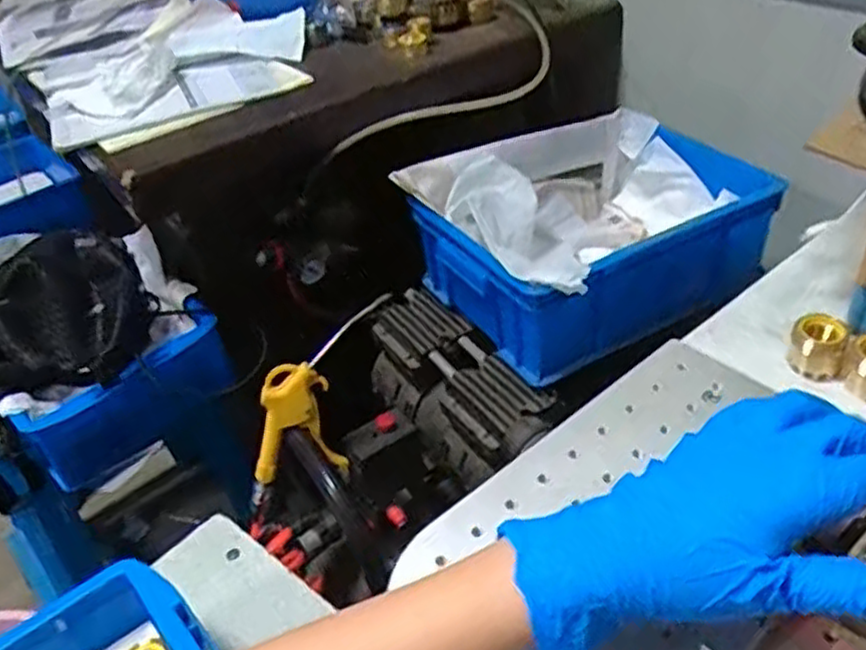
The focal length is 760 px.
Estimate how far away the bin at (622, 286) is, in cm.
86.0
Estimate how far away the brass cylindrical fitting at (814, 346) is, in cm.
46.3
